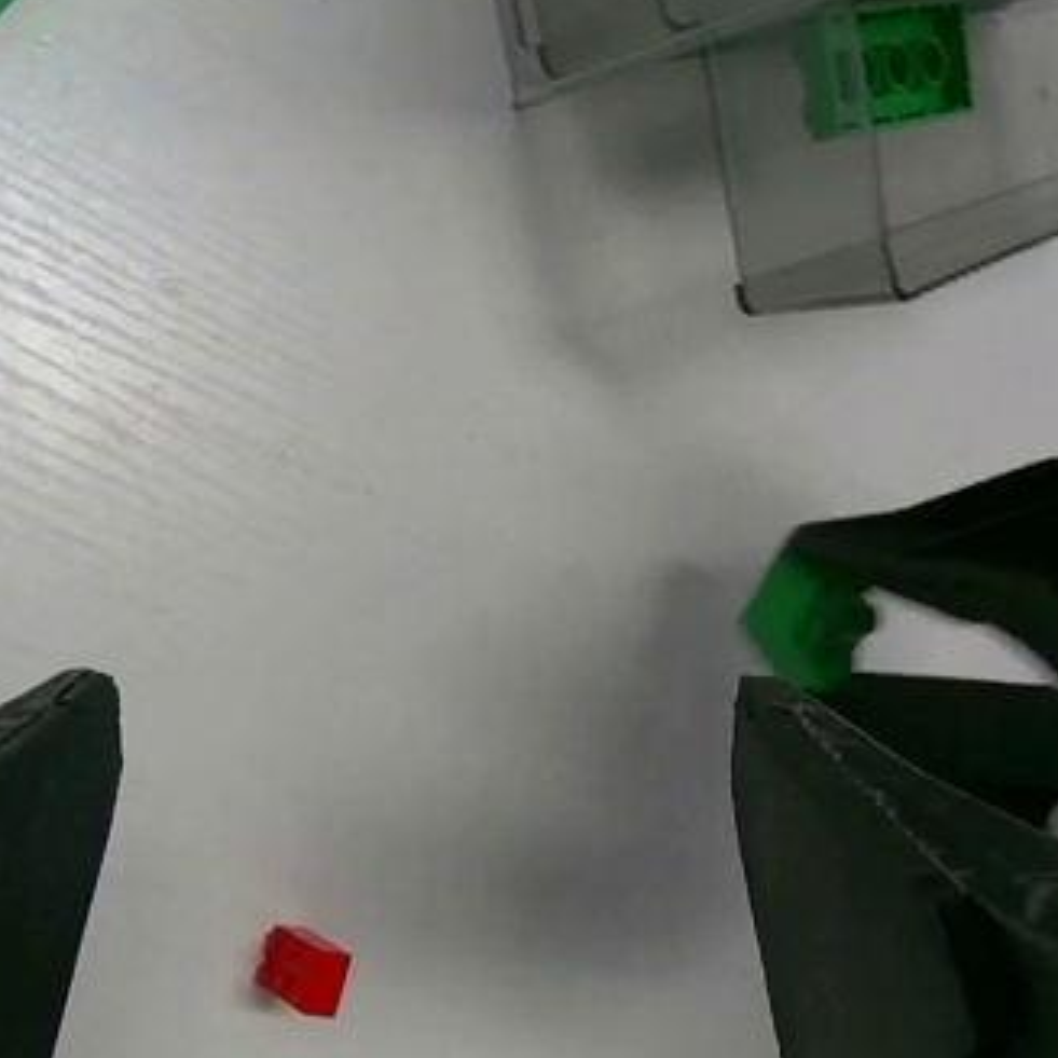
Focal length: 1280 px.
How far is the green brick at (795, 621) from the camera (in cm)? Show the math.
Real size ≈ 3.4 cm
Edge pixels: (750, 599), (855, 651)
Size in the image = √((855 − 750)² + (651 − 599)²) = 117 px
Depth = focal length × real size ÷ size in the image = 1280 × 3.4 ÷ 117 = 37.2 cm
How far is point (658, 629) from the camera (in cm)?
39.9
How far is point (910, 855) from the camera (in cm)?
9.0
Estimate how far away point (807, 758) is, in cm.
11.6
